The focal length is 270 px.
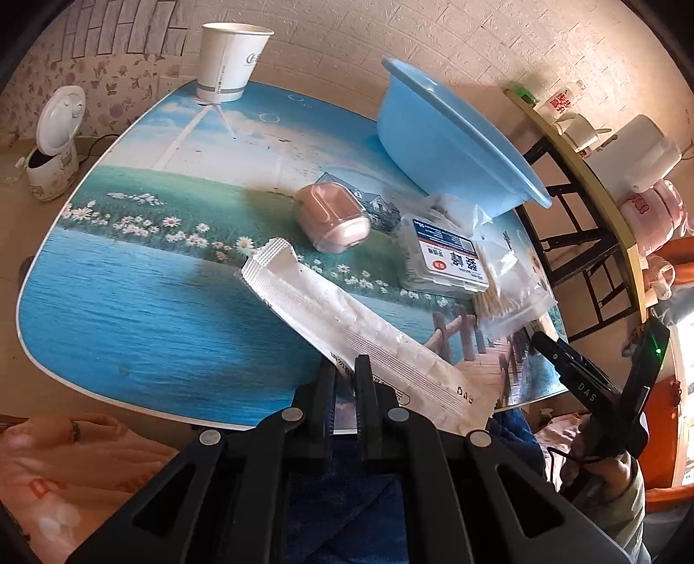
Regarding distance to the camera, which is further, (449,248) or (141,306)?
(449,248)

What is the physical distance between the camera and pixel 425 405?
132 millimetres

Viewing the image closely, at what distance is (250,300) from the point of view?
0.129 meters

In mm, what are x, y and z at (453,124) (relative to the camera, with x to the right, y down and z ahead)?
(87, -137, 172)

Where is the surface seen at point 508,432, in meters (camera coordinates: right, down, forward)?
(0.160, 0.136, 0.203)

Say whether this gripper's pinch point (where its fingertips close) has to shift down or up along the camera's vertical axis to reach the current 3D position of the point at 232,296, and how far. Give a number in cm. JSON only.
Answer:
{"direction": "up", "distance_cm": 3.4}

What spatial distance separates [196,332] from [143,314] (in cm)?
2.9

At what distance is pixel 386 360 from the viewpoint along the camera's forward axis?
0.427 ft

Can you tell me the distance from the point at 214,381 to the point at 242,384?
13 millimetres

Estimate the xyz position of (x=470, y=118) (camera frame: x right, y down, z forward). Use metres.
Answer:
(0.192, -0.274, 0.316)

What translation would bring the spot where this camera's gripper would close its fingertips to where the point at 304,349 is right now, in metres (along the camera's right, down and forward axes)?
(-0.021, -0.007, 0.000)

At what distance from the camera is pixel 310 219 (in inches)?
5.73

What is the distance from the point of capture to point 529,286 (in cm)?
19.6

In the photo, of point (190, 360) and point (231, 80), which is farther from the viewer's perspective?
point (231, 80)

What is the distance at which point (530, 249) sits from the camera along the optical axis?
0.385m

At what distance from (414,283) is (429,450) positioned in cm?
12.8

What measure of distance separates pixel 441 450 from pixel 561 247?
2.394 feet

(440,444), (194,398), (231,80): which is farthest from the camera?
(231,80)

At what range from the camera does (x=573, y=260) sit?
1.503 ft

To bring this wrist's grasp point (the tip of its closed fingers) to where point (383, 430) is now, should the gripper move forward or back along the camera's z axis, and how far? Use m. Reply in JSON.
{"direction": "back", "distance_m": 0.055}

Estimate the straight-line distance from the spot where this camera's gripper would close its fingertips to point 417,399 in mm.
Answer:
43

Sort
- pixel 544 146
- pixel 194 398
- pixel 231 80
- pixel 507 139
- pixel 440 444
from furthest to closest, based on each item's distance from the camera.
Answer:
1. pixel 544 146
2. pixel 507 139
3. pixel 231 80
4. pixel 194 398
5. pixel 440 444

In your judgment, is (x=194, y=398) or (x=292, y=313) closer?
(x=194, y=398)

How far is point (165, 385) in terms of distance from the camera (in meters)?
0.092

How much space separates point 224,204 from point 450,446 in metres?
0.168

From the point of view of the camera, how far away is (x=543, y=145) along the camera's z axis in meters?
0.543

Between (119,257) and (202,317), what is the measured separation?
6.2 cm
